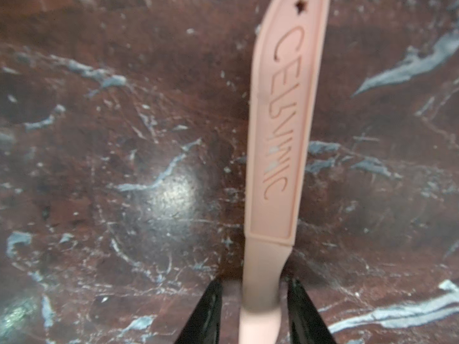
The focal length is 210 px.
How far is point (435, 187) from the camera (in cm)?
8.2
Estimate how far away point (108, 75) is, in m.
0.066
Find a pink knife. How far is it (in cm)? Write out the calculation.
Pixel: (279, 130)
Edges: (246, 167), (303, 175)
Size in pixels = √((303 − 246)² + (175 − 167)²) = 58 px
Physical size ≈ 2.0 cm
Depth = focal length × physical size / size in pixels = 210 × 2.0 / 58 = 7.2 cm
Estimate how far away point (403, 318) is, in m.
0.109
